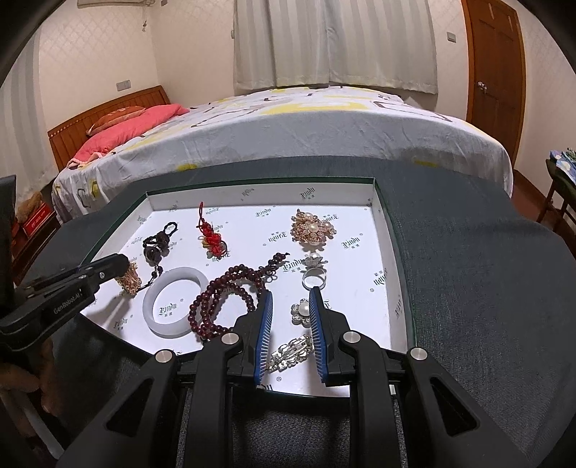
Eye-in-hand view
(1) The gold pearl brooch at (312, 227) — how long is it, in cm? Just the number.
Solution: 4.1
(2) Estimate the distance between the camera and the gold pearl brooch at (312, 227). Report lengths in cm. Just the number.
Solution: 20.4
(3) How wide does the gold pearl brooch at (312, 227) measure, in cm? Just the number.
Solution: 3.0
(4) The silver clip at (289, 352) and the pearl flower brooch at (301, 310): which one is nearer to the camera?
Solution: silver clip
